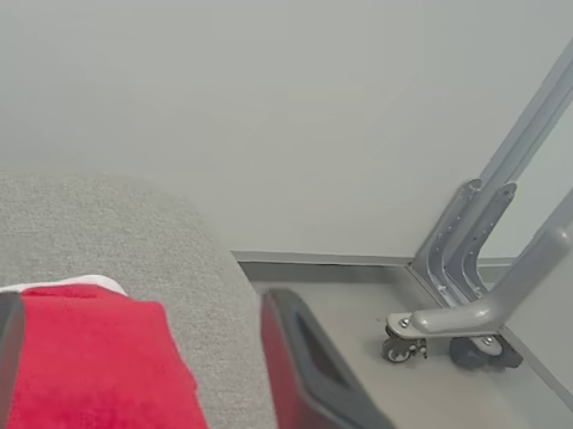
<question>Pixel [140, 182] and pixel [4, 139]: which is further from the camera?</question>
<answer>pixel [4, 139]</answer>
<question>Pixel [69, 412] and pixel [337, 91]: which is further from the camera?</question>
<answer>pixel [337, 91]</answer>
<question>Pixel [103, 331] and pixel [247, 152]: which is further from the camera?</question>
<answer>pixel [247, 152]</answer>
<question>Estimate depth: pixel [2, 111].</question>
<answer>597 mm</answer>
